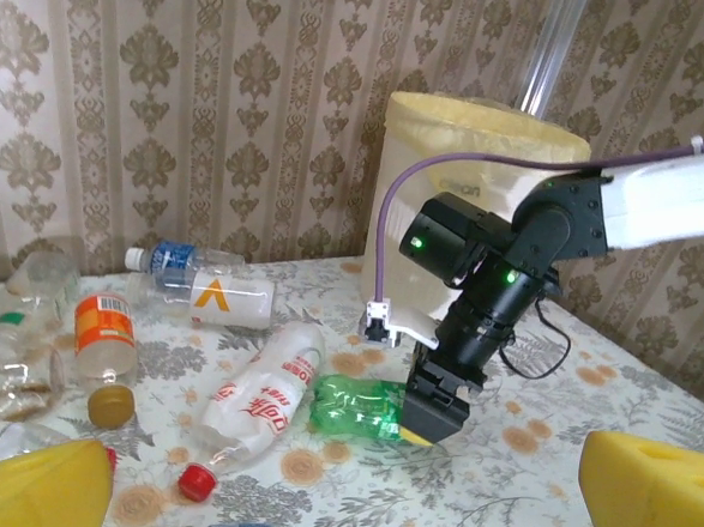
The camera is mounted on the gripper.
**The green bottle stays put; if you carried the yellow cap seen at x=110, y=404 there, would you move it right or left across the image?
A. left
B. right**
B. right

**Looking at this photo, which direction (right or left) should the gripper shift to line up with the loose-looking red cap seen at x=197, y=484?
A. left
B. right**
A. left

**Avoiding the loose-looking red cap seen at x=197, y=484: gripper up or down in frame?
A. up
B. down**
A. up

